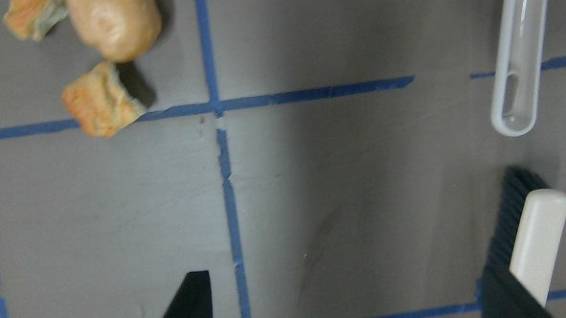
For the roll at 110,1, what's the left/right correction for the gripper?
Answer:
16.7 cm left
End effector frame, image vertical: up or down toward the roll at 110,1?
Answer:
up
